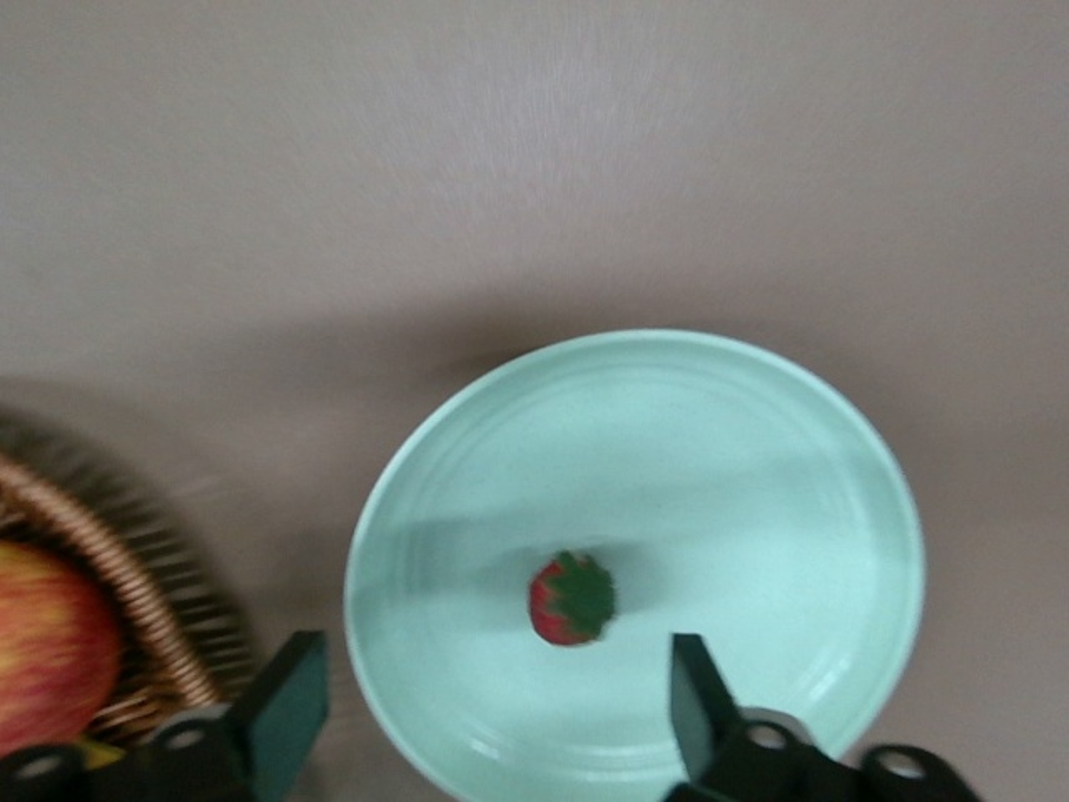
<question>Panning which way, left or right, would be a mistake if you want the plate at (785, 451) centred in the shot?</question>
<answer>left</answer>
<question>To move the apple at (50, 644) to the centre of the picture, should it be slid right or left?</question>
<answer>right</answer>
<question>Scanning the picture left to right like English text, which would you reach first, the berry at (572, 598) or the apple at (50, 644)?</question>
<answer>the apple</answer>
